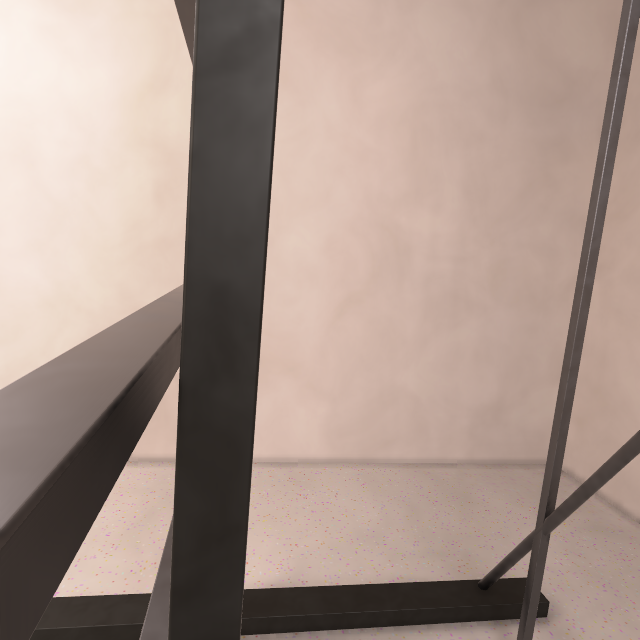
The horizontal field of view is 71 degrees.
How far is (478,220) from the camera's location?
6.787 feet

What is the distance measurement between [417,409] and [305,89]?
1507 mm

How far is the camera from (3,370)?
1.84 meters

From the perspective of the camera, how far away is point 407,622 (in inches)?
47.72

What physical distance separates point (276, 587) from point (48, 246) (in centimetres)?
151.0

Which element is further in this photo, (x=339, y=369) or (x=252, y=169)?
(x=339, y=369)

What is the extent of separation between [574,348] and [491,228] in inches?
47.54

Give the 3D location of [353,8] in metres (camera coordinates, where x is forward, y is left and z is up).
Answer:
(1.841, -0.137, 1.270)

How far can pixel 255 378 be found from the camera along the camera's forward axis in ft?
0.67

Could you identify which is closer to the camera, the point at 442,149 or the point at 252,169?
the point at 252,169

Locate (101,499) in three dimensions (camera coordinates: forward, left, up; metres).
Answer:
(0.136, 0.066, -0.054)

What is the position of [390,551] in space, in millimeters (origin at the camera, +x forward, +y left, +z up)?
(1520, -237, -779)

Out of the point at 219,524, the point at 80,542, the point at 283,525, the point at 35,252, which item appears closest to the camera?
the point at 80,542

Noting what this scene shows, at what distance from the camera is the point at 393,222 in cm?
200.5

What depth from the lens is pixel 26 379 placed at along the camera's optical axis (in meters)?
0.16

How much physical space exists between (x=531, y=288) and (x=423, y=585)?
4.751ft

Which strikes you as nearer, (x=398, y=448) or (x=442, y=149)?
(x=442, y=149)

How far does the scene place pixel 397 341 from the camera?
6.874ft

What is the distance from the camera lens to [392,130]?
76.48 inches

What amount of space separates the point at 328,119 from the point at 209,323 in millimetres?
1894

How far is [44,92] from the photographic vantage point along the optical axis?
170.9cm

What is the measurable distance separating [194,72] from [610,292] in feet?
7.59

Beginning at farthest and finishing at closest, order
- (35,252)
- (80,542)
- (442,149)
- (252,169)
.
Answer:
(442,149)
(35,252)
(252,169)
(80,542)
